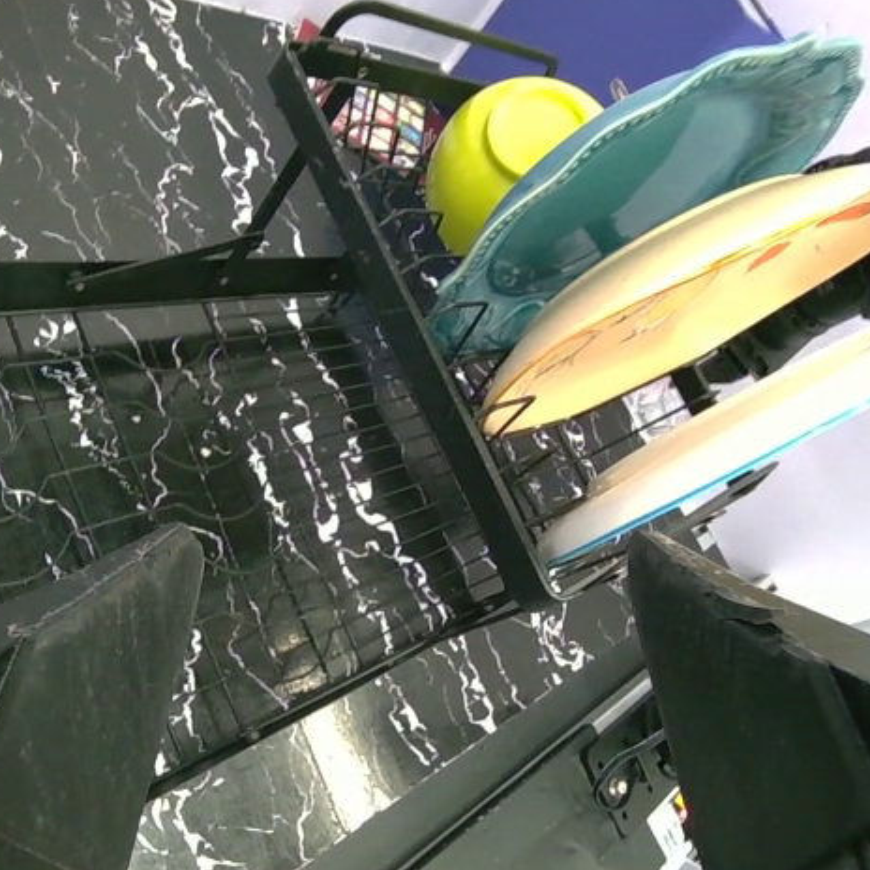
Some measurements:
Input: Gust hitting the teal plate @ (747, 119) on its centre-facing side: would it move left or right in the photo?
Output: Right.
Input: Which direction, left or right, would a camera pan that heads toward the dish rack @ (25, 415)?
Output: Left.
Input: If this photo were mirrored left to right, would the part of the dish rack @ (25, 415) end up on the left half?
Output: No.
